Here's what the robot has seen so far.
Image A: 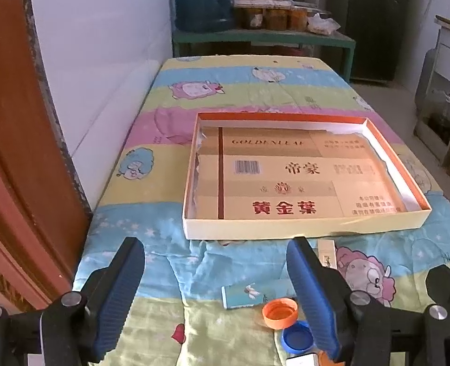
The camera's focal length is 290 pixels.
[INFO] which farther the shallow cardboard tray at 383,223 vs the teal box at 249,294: The shallow cardboard tray
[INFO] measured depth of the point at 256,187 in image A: 0.36 m
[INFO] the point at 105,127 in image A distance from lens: 0.38 m
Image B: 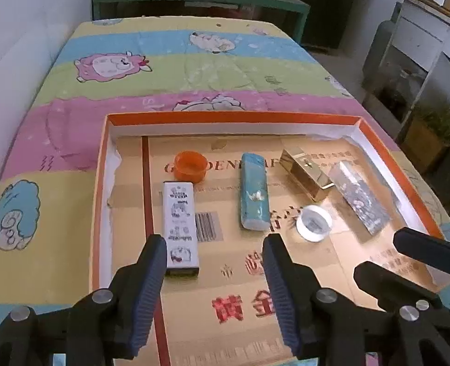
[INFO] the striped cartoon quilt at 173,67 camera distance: 0.40 m
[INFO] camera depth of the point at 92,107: 0.30 m
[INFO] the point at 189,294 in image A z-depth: 0.25 m
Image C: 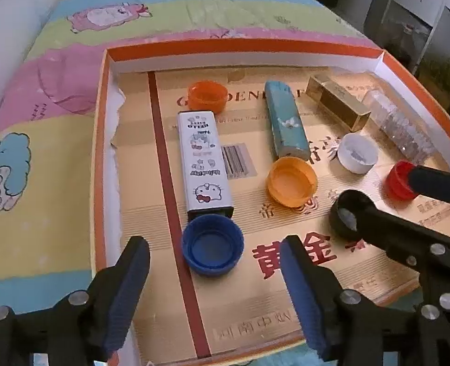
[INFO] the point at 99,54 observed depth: 0.25 m
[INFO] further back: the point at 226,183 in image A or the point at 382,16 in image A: The point at 382,16 in image A
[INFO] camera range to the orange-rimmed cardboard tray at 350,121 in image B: 0.32 m
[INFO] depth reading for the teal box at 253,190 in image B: 0.24 m
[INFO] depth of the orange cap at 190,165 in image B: 0.26 m
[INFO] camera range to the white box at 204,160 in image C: 0.17 m
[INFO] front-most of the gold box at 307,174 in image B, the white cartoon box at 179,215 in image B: The white cartoon box
